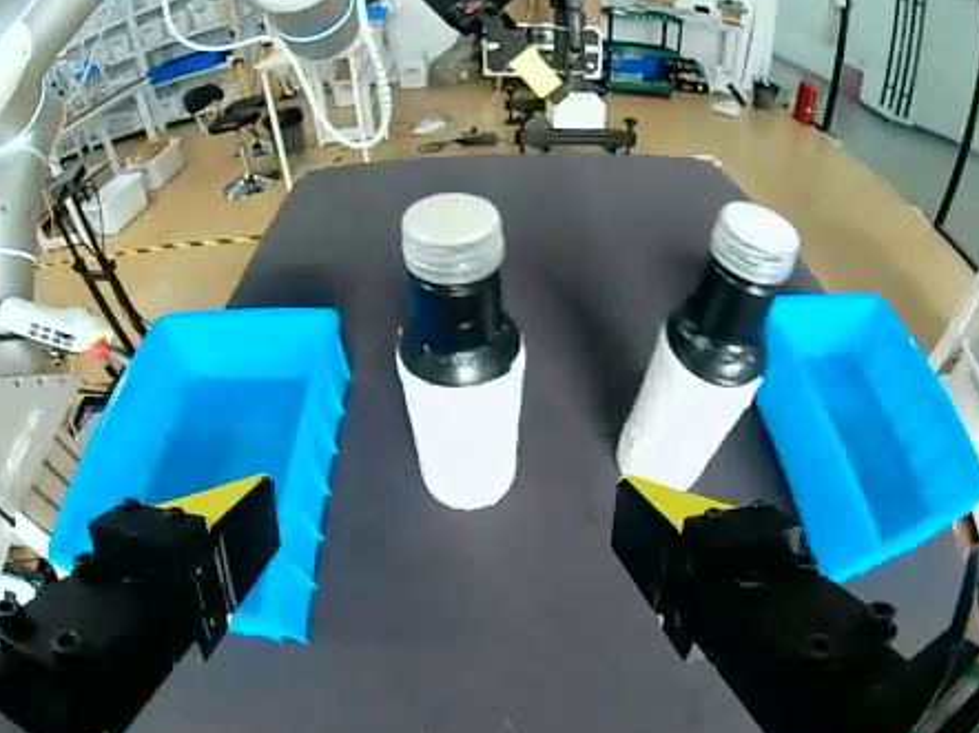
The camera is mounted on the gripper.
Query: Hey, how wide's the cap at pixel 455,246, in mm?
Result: 38 mm.
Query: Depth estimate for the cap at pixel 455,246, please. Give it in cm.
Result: 17.0 cm.
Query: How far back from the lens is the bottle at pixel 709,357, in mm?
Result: 208 mm.
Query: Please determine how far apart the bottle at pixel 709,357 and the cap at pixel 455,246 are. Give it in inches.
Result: 5.4 in.
